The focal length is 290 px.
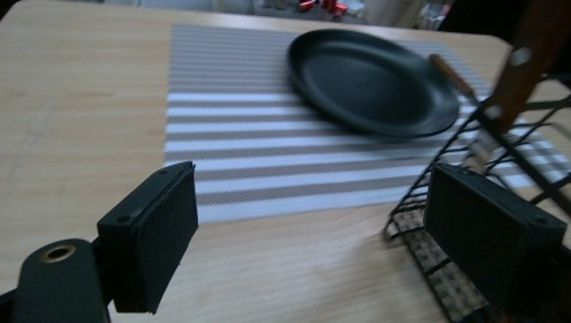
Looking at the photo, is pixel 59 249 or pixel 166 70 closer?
pixel 59 249

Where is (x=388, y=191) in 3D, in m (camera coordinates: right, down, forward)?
(0.093, 0.027, 0.264)

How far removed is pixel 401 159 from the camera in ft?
0.97

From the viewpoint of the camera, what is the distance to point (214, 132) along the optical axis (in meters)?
0.27

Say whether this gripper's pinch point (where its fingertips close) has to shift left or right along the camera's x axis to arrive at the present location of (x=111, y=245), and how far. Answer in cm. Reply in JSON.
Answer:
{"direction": "left", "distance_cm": 4.7}

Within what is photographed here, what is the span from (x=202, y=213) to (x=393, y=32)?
462mm

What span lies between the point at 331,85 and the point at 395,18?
1.91 meters

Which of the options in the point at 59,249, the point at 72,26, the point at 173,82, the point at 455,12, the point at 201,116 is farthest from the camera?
the point at 455,12

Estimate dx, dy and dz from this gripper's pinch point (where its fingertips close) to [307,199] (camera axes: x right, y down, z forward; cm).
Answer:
(0.9, 2.4, 12.9)

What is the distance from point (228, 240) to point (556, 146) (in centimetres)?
42.4

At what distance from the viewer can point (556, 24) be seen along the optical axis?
0.343 ft

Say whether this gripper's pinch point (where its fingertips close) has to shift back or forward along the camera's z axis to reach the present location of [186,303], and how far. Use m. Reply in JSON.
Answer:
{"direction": "forward", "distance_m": 0.065}

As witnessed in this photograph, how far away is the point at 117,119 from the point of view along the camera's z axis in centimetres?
26.4

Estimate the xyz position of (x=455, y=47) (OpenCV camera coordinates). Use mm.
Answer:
(301, -202, 513)

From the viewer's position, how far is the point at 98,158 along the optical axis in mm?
234

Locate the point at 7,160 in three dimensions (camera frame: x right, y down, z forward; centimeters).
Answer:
(-20.9, -0.1, 21.8)

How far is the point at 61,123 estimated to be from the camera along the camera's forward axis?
250 millimetres

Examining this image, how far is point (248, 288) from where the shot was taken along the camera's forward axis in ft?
0.62

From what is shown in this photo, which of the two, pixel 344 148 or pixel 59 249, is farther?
pixel 344 148

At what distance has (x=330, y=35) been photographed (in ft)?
1.30

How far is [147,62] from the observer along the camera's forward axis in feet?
1.07

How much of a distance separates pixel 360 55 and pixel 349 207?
0.24 metres

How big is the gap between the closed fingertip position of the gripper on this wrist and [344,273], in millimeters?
123

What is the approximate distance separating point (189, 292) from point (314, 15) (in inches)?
87.40

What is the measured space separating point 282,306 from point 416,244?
116mm

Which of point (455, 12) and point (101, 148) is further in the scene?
point (455, 12)

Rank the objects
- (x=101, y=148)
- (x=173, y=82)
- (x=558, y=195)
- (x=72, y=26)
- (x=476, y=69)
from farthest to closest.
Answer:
(x=476, y=69), (x=72, y=26), (x=173, y=82), (x=101, y=148), (x=558, y=195)
